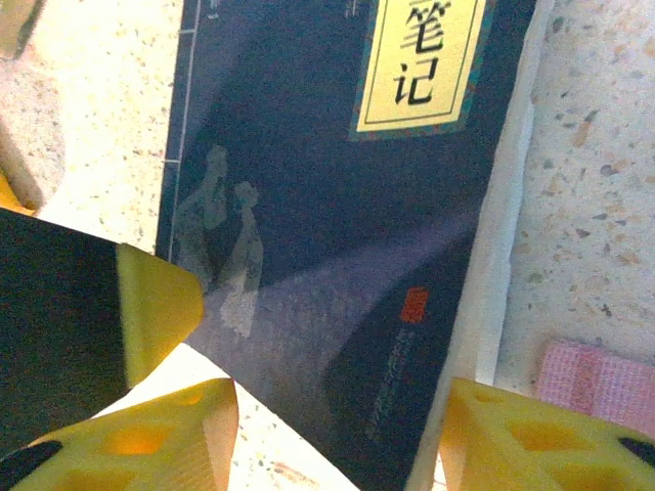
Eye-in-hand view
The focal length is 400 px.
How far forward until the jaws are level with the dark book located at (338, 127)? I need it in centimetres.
5.1
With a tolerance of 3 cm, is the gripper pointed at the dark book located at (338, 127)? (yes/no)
no
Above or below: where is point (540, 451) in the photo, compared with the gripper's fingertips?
below
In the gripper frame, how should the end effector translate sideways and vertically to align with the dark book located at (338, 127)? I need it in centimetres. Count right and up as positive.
[0.1, 5.3]
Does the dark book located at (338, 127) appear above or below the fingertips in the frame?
above
